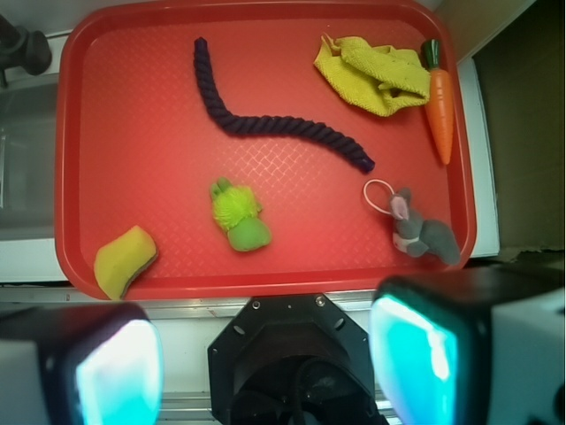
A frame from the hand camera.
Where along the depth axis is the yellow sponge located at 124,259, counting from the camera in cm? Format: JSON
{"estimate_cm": 26.1}
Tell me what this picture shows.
A robot's gripper is seen from above near a red tray holding a dark twisted rope, a yellow cloth, a toy carrot, a grey toy mouse, a yellow sponge-like piece and a small green toy.
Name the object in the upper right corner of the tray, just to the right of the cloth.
An orange carrot with a green top
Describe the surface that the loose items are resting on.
They are resting on a red plastic tray with a textured surface and a raised rim.
